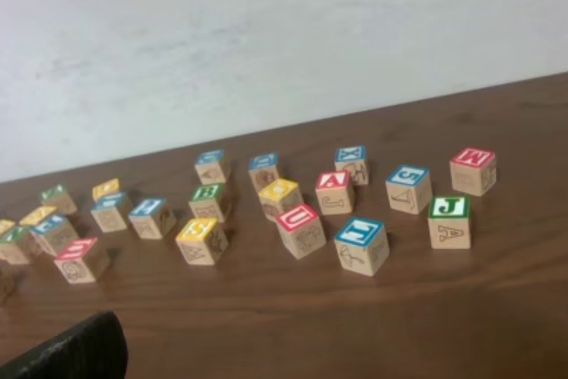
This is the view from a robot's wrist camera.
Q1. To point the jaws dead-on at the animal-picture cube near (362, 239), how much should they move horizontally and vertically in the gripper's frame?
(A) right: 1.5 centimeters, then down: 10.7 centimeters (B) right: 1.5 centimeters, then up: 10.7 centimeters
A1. A

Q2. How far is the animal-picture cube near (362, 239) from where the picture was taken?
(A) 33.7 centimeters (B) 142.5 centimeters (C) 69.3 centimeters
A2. A

